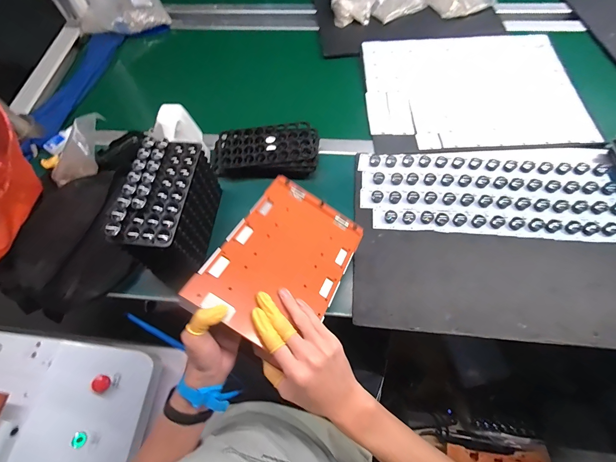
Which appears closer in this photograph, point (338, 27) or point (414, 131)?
point (414, 131)

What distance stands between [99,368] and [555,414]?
3.704 ft

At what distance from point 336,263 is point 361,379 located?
346mm

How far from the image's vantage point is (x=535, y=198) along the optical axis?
1.959 ft

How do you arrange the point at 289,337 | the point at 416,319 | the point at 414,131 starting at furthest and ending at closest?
1. the point at 414,131
2. the point at 416,319
3. the point at 289,337

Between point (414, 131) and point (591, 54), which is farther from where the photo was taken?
point (591, 54)

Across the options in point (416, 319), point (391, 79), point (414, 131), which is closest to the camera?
point (416, 319)

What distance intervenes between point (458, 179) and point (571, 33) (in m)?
0.585

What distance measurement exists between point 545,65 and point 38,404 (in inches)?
49.37

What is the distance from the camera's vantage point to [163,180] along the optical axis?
19.06 inches

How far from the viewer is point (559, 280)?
0.527m

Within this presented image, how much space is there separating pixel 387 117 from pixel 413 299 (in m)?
0.421

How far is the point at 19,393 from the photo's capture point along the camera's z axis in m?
0.484

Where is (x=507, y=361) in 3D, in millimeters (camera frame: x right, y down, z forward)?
(583, 385, 905)

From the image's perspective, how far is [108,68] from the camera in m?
0.831

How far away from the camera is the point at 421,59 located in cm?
78.2

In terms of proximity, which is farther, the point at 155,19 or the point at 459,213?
the point at 155,19

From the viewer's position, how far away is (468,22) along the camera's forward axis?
83.3 cm

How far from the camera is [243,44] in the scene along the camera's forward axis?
87.2 cm

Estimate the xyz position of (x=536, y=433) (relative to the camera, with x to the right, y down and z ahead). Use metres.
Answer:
(0.623, 0.555, 0.840)

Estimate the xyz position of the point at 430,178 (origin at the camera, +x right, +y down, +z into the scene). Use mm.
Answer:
(242, -102, 614)

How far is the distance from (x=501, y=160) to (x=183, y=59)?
87.3 cm

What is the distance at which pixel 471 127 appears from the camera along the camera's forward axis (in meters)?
0.687
